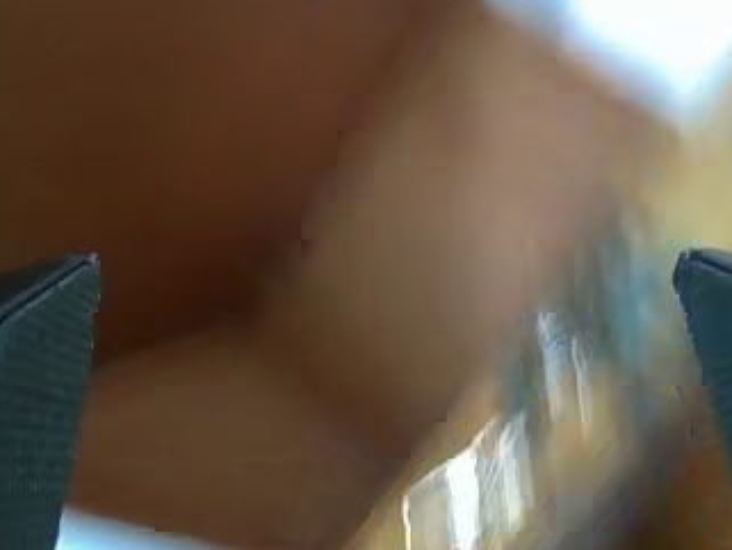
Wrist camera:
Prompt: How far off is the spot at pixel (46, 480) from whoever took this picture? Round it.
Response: About 9 centimeters.

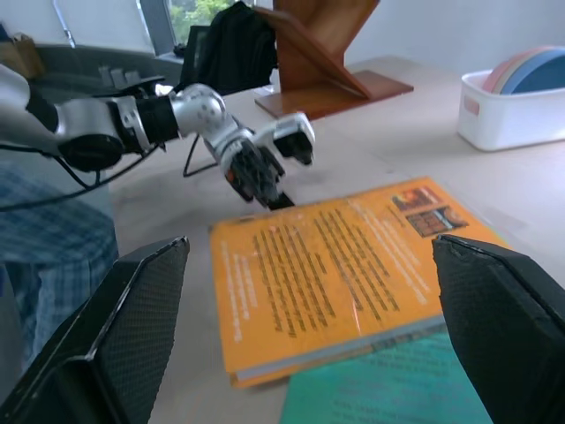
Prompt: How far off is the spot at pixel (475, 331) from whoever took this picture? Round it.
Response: About 8 centimeters.

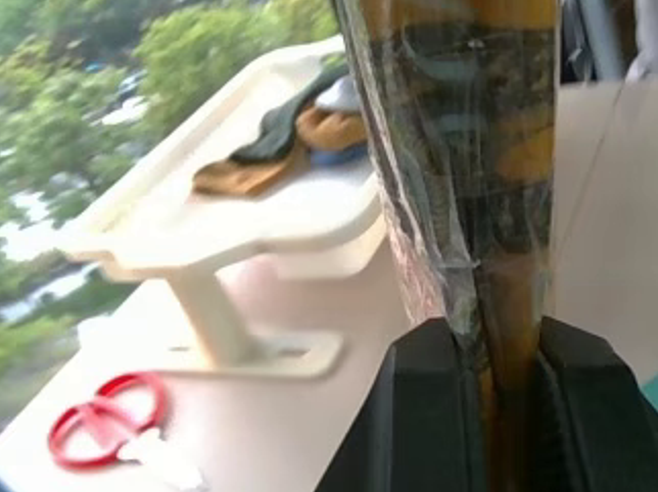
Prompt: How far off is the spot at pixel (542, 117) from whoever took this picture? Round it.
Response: About 7 centimeters.

